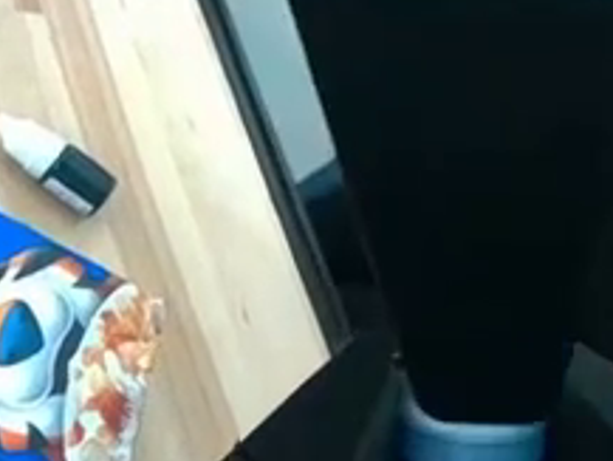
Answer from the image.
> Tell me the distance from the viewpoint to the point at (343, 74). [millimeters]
66 mm
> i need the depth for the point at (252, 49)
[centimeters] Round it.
50 cm
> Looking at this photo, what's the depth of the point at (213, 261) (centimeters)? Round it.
40 cm
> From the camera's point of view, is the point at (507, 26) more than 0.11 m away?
no
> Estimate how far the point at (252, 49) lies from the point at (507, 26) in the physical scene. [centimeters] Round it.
44 cm
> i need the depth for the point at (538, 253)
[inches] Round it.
3 in
